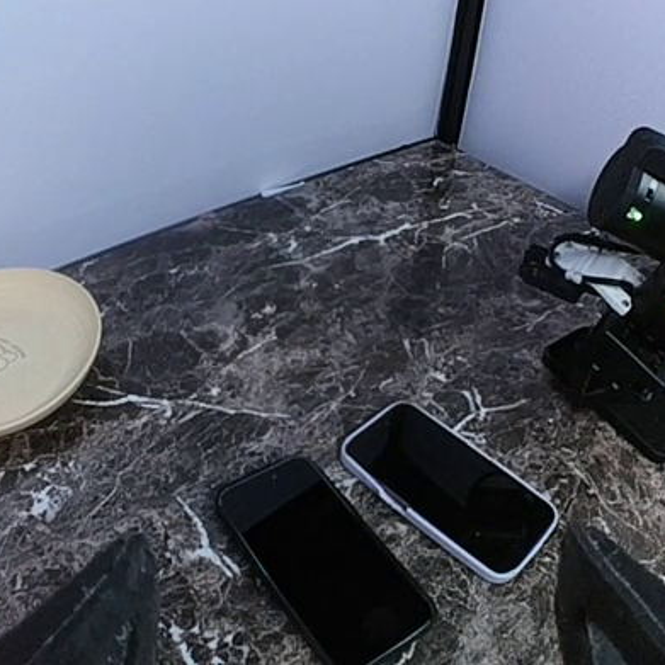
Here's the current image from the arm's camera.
Q1. Where in the image do you see a pale-rimmed phone, and how far from the camera (in m)? (Use "skip" if it's out of view.)
A1. 448,487, 0.37 m

Q2. In order to align with the black phone @ 325,563, should the arm translate left or right? Reply in plain English. (Use "skip" if it's out of view.)
A2. Left for the black phone @ 325,563.

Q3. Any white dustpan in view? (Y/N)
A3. N

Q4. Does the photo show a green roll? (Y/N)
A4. N

